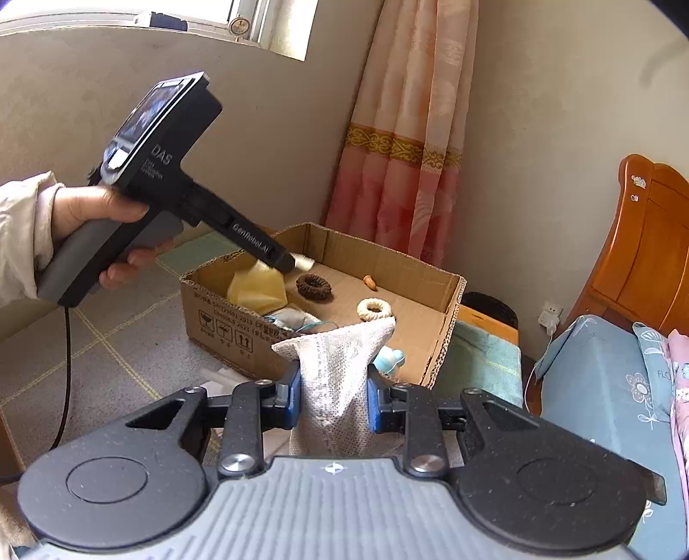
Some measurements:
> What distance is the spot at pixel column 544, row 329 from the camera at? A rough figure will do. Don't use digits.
one hundred thirteen centimetres
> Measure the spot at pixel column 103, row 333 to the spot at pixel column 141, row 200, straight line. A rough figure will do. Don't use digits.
twenty-four centimetres
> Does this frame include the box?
yes
